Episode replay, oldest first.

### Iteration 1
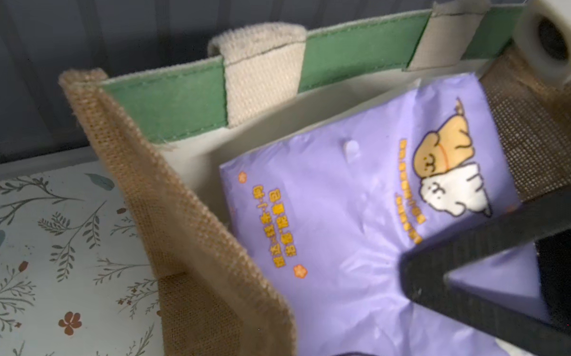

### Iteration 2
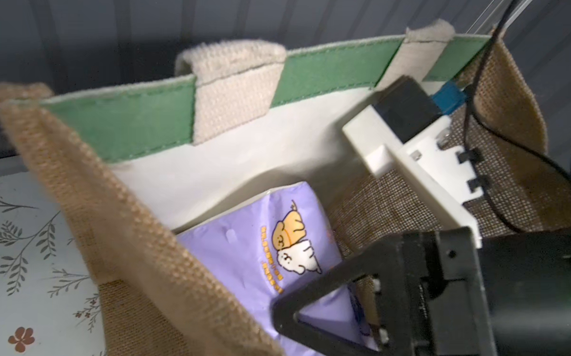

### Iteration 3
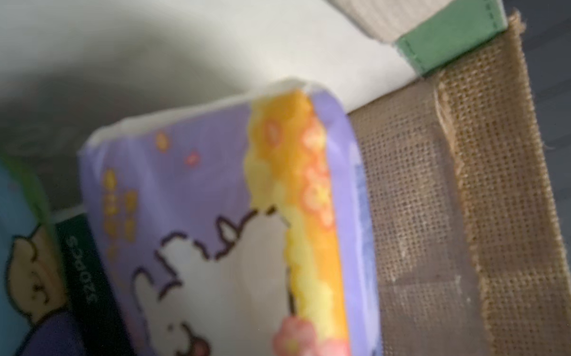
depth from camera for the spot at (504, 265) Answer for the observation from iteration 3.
12.2 centimetres.
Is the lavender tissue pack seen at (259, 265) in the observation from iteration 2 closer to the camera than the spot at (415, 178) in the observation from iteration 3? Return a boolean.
False
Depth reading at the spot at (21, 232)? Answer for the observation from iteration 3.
8.1 centimetres.
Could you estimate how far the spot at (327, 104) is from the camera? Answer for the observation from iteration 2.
17.0 centimetres.
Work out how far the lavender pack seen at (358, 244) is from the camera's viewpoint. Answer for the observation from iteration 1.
11.5 centimetres.
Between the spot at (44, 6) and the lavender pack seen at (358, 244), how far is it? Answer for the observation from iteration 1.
27.4 centimetres.
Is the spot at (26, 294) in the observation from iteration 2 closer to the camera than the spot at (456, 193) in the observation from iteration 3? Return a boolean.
False
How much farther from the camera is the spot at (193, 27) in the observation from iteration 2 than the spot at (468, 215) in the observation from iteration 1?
20.8 centimetres.
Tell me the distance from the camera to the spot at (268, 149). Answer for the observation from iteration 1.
11.9 centimetres.
